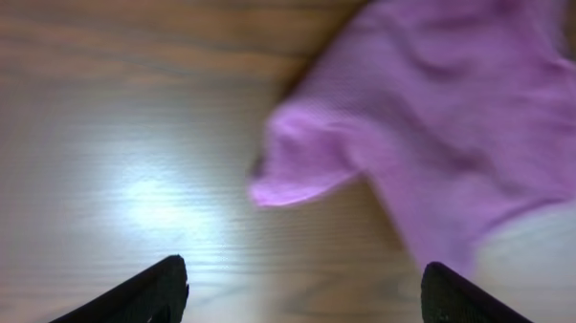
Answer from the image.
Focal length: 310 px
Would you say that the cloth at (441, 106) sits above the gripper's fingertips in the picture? yes
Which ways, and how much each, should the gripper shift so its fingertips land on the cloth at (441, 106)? right: 10.6 cm, up: 1.7 cm and forward: 16.8 cm
